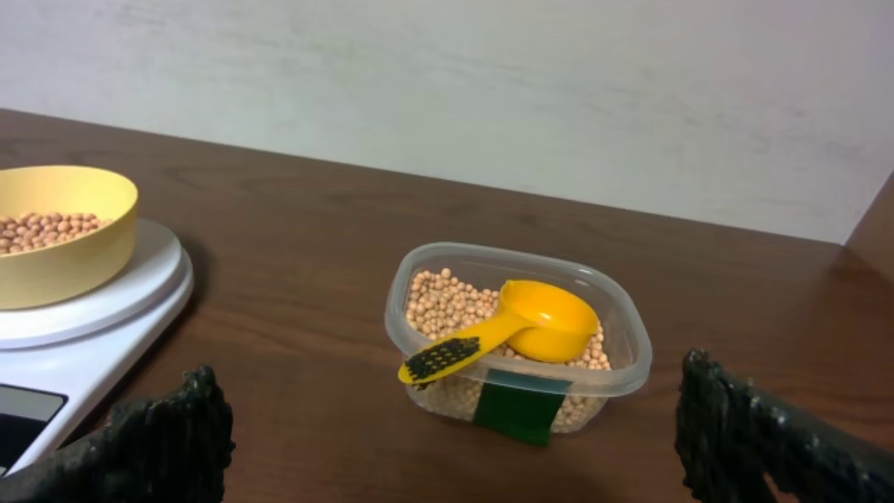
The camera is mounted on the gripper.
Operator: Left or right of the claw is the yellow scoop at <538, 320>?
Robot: Right, I think.
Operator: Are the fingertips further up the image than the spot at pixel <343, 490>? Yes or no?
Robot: Yes.
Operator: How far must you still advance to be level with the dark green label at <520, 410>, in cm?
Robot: Something like 13.3 cm.
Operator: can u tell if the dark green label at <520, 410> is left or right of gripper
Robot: The answer is right.
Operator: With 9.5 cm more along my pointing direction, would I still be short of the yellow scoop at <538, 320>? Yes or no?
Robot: Yes.
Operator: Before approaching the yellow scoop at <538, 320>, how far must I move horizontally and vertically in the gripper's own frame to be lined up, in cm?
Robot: It's 5.9 cm right and 8.8 cm down in the gripper's frame.
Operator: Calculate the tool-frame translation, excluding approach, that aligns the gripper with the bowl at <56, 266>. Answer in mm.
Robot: The in-plane displacement from the gripper axis to the bowl at <56, 266> amounts to 216 mm left and 41 mm down.
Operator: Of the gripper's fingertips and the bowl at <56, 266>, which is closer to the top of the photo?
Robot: The bowl at <56, 266> is closer to the top edge than the gripper's fingertips.
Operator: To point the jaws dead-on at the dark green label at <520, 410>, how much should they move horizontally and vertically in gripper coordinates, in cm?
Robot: You'd move 4.5 cm right and 12.7 cm down.
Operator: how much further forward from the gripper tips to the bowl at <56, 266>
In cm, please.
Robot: Still 15.0 cm.
